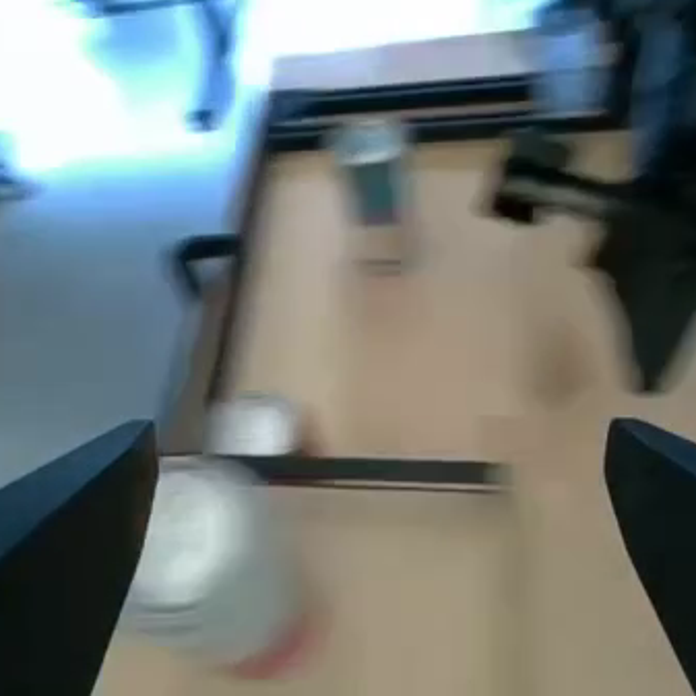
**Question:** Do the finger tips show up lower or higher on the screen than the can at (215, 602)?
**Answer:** higher

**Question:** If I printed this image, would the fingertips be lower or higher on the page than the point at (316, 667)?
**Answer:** higher

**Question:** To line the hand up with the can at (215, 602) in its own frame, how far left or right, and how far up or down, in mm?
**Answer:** 42 to the left / 108 down

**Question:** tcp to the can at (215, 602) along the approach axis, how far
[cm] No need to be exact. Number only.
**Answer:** 9

